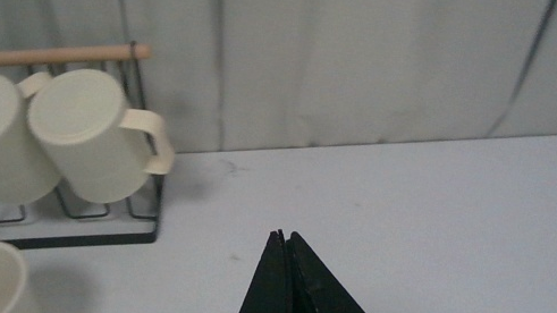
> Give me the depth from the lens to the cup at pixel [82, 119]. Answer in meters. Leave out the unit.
0.343
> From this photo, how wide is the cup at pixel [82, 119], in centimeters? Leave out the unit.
7.5
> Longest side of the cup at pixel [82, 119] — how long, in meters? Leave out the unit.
0.118
